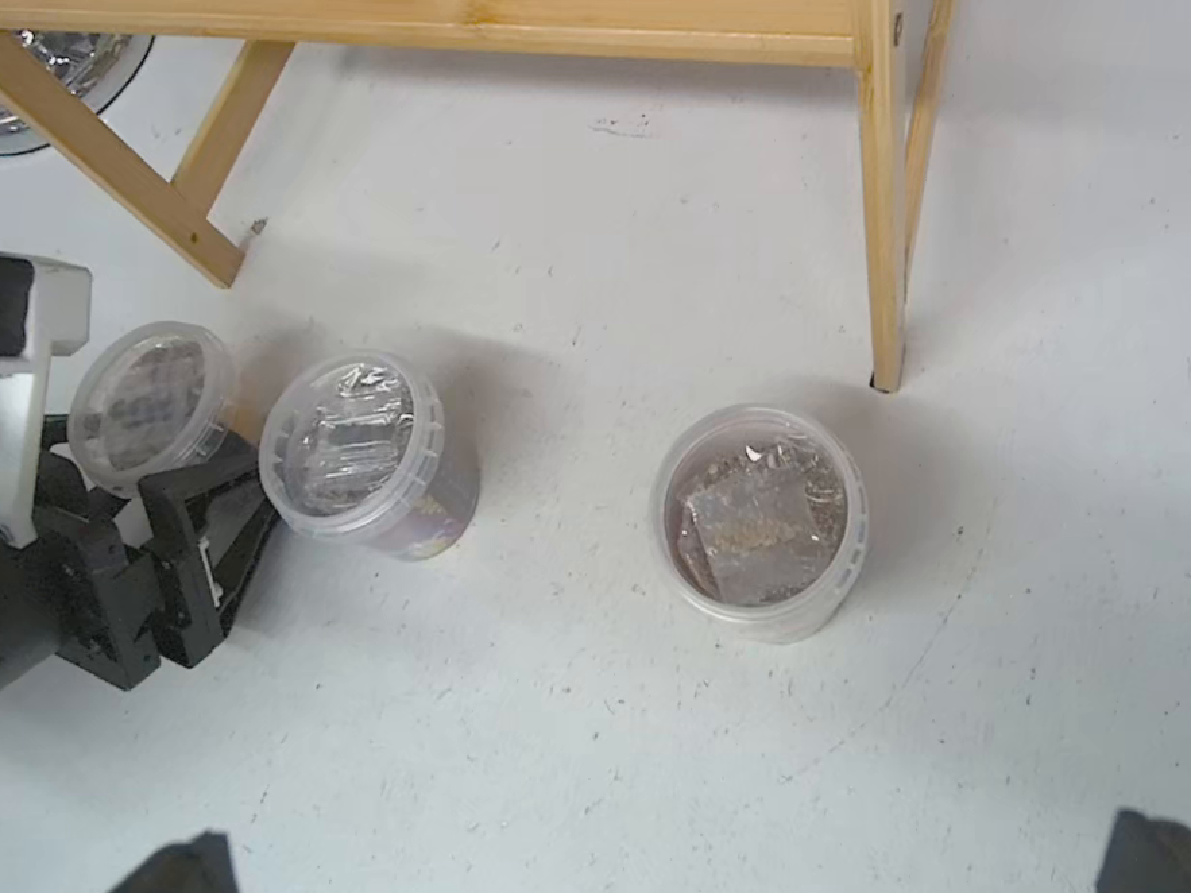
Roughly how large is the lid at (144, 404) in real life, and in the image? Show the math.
Actual size ~ 7.0 cm
Opposite edges: (68, 436), (235, 367)
Size in the image = sqrt((235 - 68)**2 + (436 - 367)**2) = 181 px
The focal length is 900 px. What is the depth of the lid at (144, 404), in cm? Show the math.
Depth = focal length * actual size / size in the image = 900 * 7.0 / 181 = 34.8 cm
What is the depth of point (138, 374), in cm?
36.4
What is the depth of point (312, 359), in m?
0.423
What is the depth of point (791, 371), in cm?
36.5
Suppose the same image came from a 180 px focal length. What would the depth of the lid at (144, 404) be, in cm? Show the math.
Depth = focal length * actual size / size in the image = 180 * 7.0 / 181 = 7.0 cm
